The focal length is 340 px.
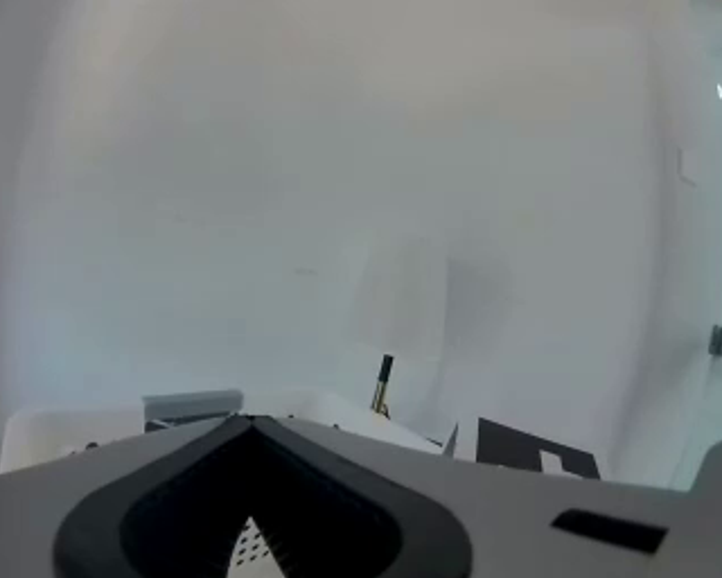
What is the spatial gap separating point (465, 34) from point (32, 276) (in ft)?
3.932

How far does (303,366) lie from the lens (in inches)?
27.76

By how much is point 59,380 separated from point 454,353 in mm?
944

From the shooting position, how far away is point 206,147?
2.023 ft

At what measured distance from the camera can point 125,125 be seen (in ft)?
1.896

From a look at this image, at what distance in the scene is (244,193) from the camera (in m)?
0.642

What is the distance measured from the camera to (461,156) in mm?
703

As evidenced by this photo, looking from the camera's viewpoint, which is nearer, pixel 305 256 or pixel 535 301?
pixel 305 256

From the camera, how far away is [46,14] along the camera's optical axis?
1.578ft

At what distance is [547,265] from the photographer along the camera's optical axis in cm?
76.6

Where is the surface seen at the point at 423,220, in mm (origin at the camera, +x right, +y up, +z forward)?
(128, 136, 705)

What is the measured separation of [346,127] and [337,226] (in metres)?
0.206

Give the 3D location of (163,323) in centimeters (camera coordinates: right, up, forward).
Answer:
(-41.6, -8.6, 65.1)

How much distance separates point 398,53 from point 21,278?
1068 mm

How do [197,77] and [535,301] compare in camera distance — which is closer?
[197,77]

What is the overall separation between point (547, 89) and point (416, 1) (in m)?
0.358

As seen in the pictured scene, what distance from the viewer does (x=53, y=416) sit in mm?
149

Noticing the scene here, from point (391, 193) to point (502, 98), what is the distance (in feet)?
1.116

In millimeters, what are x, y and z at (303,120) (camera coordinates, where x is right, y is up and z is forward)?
(-103, 343, 642)

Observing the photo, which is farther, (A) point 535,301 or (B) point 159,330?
(A) point 535,301

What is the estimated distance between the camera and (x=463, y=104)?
27.19 inches
